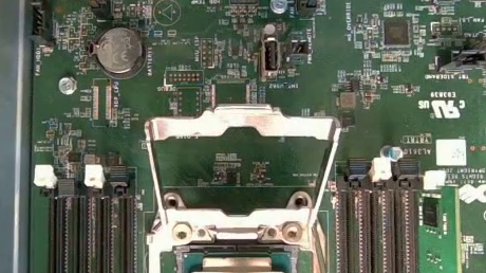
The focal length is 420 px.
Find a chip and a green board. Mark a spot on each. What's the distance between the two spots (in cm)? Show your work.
Chip: pixel (396, 28), depth ≈ 18.5 cm
Green board: pixel (360, 61), depth ≈ 18.4 cm
Difference in the image plane ≈ 2.2 cm
Depth difference = 18.5 - 18.4 = 0.1 cm
Straight-line distance = sqrt(difference in the image plane^2 + depth difference^2) = sqrt(2.2^2 + 0.1^2) = 2.2 cm
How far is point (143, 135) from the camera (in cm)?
18.4
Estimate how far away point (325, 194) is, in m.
0.181
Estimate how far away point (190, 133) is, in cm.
13.3
